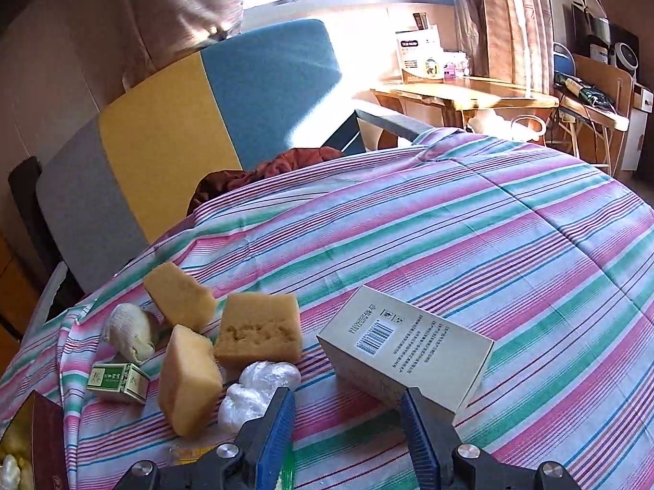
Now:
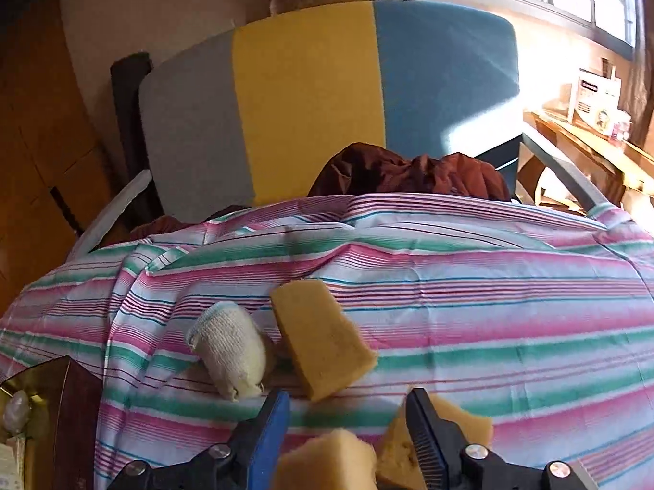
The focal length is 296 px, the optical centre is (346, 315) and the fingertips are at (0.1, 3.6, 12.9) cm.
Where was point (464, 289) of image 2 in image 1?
[282, 234]
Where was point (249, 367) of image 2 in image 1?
[139, 330]
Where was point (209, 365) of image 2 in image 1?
[118, 346]
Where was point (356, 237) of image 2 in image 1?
[199, 232]
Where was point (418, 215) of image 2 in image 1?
[245, 203]
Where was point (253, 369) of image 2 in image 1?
[142, 331]
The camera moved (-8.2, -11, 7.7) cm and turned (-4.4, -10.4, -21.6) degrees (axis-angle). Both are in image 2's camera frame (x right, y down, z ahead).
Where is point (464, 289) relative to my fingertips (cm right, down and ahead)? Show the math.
Same point in image 1: (282, 234)
Lens distortion: too large to triangulate
Depth by eye: about 26.3 cm
Right of the camera: about 11.1 cm
Down from the camera: about -2.5 cm
From the fingertips = (right, down, depth) - fingertips = (11.1, -2.5, 26.3) - (0.1, 3.6, 12.9) = (11.0, -6.1, 13.4) cm
Between the fingers? no
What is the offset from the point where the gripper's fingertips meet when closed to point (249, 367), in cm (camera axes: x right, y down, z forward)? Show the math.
Same point in image 1: (139, 330)
Lens distortion: too large to triangulate
Depth by eye: about 19.6 cm
Right of the camera: about -6.8 cm
Down from the camera: about 3.6 cm
From the fingertips = (right, down, depth) - fingertips = (-6.8, 3.6, 19.6) - (0.1, 3.6, 12.9) = (-6.9, 0.0, 6.7) cm
Between the fingers? no
